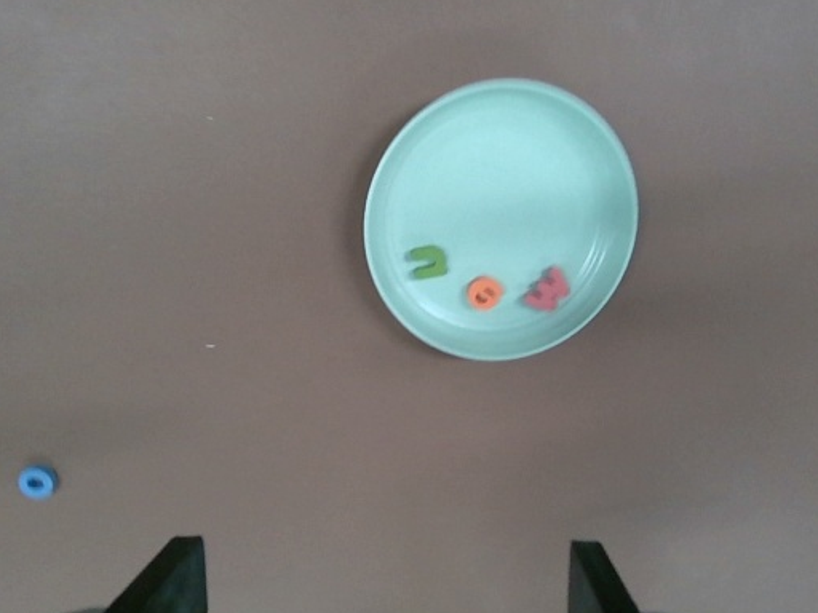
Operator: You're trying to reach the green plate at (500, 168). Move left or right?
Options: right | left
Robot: right
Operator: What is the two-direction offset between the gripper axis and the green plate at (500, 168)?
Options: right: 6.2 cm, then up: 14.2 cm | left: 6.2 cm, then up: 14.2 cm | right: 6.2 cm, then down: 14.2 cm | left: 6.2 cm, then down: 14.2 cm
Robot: right: 6.2 cm, then up: 14.2 cm
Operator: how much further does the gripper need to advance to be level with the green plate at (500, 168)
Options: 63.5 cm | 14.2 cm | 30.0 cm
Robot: 30.0 cm
